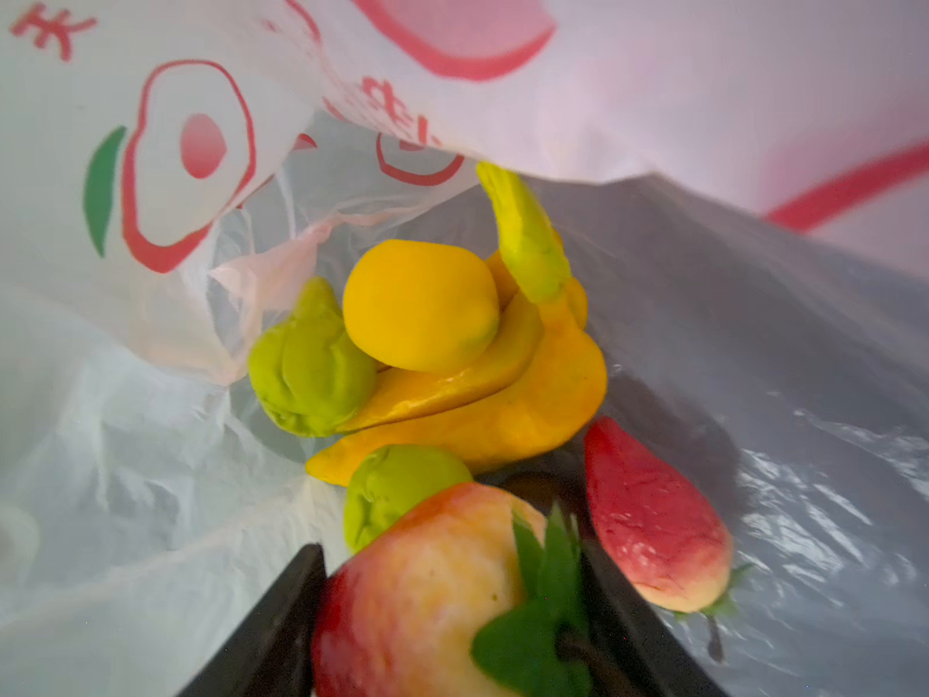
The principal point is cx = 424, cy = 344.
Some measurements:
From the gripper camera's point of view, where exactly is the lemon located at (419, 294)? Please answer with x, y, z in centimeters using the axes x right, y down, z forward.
[-1.0, -2.0, 17.5]
